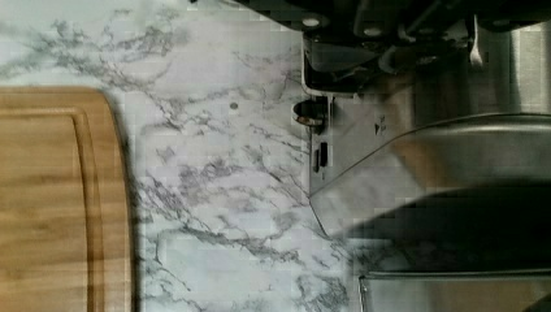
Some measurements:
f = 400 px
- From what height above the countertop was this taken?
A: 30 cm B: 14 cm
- A
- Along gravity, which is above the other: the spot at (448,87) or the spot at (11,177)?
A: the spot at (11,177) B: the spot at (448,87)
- B
